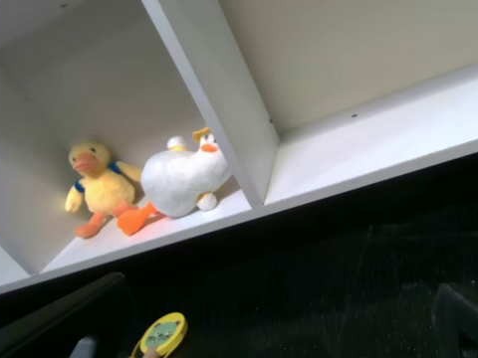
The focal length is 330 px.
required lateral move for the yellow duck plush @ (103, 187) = left
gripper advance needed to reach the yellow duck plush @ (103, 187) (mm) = 320
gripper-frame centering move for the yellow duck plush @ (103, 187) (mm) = left 263 / down 149
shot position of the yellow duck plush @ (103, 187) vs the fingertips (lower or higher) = higher
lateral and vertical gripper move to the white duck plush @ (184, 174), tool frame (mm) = left 114 / down 86
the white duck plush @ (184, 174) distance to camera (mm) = 352
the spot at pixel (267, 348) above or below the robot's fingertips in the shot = below
